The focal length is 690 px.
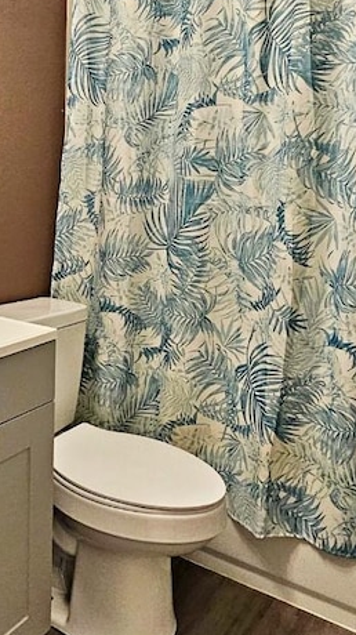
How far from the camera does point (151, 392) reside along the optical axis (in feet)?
6.75

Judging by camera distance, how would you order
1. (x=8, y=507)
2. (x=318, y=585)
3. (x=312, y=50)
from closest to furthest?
(x=8, y=507) < (x=312, y=50) < (x=318, y=585)

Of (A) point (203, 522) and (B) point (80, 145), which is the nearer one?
(A) point (203, 522)

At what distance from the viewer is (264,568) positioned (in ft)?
6.69

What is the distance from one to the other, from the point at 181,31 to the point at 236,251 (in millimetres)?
622

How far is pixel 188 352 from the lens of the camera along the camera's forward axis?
198cm

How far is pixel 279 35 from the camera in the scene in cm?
169

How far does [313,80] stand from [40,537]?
123 cm

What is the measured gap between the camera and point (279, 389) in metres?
1.82

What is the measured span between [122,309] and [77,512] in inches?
24.7

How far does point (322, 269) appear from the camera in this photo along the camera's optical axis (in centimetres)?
177

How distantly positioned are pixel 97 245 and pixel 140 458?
0.64m

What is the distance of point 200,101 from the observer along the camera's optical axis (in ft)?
6.01

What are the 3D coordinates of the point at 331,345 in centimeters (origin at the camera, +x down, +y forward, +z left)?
(6, 177, -37)

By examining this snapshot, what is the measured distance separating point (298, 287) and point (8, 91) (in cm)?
93

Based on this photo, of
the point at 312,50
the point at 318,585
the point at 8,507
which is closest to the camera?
the point at 8,507

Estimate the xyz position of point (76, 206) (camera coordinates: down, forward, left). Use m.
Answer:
(-0.34, 2.01, 0.31)

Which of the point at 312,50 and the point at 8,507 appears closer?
the point at 8,507

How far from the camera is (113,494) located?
1593mm

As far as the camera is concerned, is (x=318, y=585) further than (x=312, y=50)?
Yes

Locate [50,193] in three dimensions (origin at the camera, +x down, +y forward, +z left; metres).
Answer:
(-0.38, 2.04, 0.39)

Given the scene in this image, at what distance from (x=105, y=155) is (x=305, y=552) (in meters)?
1.22

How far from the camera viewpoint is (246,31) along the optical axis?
1.71 metres
